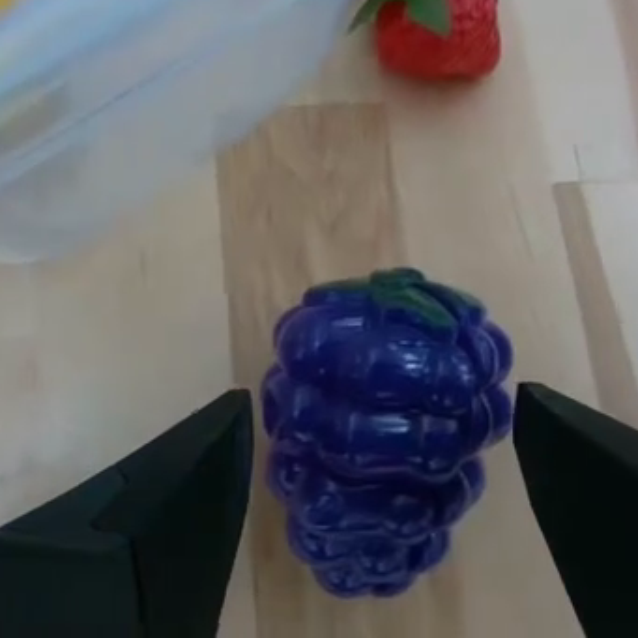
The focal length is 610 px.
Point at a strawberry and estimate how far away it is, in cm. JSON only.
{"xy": [433, 2], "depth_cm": 14.3}
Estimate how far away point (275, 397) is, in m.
0.11
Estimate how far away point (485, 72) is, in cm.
16.4
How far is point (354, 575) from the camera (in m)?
0.11
